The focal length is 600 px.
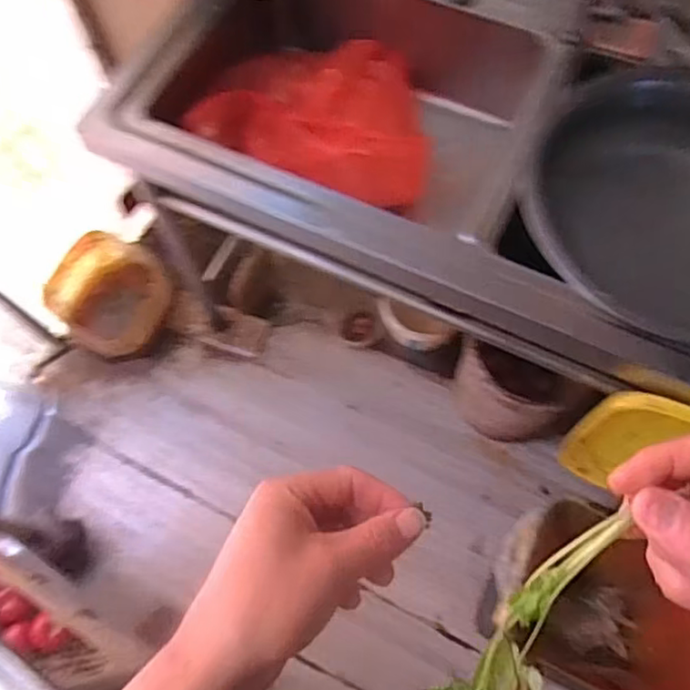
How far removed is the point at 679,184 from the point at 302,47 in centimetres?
67.9

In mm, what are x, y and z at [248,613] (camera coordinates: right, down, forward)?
(-44, 122, 274)

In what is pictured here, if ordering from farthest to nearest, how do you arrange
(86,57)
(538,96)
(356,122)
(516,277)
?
(86,57), (356,122), (538,96), (516,277)

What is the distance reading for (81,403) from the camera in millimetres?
1518

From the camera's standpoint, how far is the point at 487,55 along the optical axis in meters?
1.02

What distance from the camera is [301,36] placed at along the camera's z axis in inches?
42.80

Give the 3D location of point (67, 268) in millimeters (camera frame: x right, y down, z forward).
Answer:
(-691, -190, 1504)

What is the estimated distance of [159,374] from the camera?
1574 millimetres

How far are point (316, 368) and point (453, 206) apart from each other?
73.8 centimetres

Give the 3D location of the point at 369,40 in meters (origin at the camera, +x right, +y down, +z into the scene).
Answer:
(0.043, -0.539, 1.069)

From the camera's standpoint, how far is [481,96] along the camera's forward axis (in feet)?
3.47

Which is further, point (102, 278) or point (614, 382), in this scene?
point (102, 278)

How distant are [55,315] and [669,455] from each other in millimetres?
1526

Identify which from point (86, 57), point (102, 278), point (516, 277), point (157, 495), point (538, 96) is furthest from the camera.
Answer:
point (102, 278)

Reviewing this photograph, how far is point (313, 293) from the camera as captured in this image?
1.59 m

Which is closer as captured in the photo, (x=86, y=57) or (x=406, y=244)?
(x=406, y=244)

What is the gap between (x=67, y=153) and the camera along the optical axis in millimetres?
1356

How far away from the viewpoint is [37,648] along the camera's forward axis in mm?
964

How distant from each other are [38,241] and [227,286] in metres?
0.46

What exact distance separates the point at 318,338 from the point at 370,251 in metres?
0.76

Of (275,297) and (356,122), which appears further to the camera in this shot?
(275,297)

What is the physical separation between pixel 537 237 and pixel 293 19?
0.62m

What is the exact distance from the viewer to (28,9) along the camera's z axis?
1.14 meters
